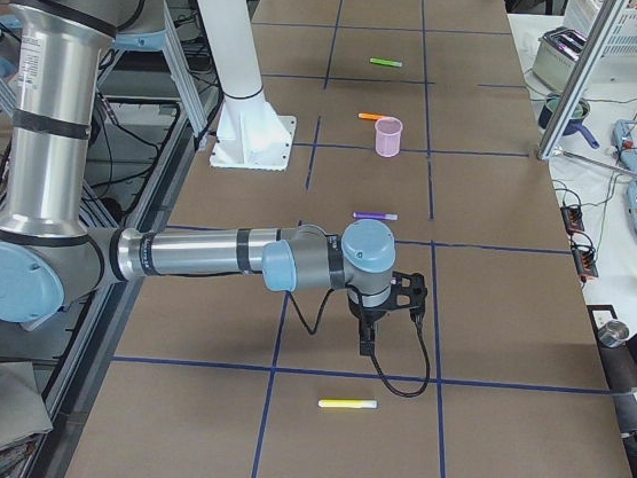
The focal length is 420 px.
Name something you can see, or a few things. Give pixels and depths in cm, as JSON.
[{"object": "purple highlighter pen", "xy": [388, 216], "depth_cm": 129.4}, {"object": "green highlighter pen", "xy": [378, 61], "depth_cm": 177.8}, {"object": "orange highlighter pen", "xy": [361, 115], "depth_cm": 157.2}, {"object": "yellow highlighter pen", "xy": [356, 404], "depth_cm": 97.1}, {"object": "pink translucent pen holder", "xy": [387, 134], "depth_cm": 139.5}, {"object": "blue saucepan with lid", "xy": [575, 125], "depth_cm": 161.4}]
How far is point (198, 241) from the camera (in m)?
0.728
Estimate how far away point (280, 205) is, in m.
1.323
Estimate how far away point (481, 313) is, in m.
1.113
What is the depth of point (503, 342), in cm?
106.6
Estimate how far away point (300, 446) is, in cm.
92.8
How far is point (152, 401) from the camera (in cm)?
98.2
